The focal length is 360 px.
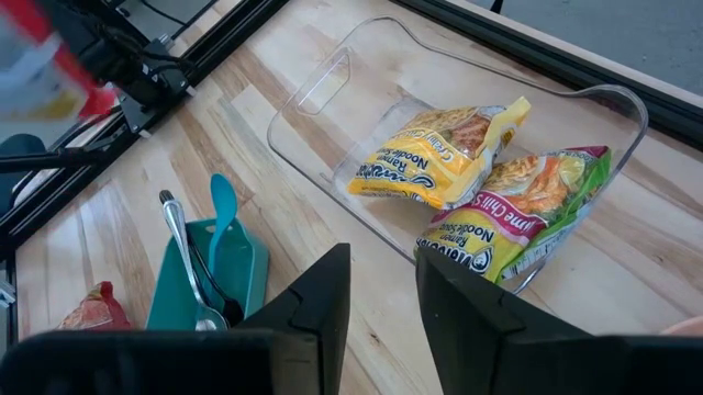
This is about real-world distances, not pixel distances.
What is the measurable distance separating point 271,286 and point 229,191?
0.373 ft

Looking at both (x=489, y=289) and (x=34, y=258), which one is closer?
(x=489, y=289)

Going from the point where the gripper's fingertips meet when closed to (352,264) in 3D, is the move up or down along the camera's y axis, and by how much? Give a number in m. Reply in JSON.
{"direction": "down", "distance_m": 0.048}

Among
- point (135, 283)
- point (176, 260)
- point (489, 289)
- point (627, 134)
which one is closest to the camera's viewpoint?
point (489, 289)

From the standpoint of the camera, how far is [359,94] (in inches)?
17.95

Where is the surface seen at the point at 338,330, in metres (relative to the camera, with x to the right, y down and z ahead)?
(-0.003, 0.030, 0.081)

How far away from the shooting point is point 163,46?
69.3 centimetres

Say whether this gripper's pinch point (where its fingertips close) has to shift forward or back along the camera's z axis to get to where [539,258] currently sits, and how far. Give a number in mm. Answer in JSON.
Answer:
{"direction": "forward", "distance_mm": 96}

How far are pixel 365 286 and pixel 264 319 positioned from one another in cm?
29.1

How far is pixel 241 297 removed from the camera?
386 millimetres

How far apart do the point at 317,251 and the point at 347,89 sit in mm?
222

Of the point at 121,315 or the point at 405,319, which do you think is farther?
the point at 121,315

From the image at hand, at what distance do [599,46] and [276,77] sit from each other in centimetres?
131.4

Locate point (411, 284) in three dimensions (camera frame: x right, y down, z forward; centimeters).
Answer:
(5.5, 7.9, 32.7)

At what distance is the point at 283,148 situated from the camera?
46.8 centimetres

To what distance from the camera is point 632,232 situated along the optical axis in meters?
0.277

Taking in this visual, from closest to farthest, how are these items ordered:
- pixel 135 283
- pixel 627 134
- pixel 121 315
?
pixel 627 134 → pixel 121 315 → pixel 135 283

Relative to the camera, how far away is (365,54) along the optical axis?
0.486m

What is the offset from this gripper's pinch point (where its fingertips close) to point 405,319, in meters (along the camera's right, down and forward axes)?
(0.038, 0.089, 0.207)

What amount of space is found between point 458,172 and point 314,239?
0.601 feet

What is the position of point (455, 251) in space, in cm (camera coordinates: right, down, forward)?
(7.2, 3.7, 24.8)

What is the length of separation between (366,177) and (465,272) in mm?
242

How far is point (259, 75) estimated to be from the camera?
0.559 meters

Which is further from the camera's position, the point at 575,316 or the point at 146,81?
the point at 146,81

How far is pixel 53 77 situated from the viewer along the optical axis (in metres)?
0.480

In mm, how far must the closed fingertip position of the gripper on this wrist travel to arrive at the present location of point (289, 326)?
54

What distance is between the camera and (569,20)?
1.384 m
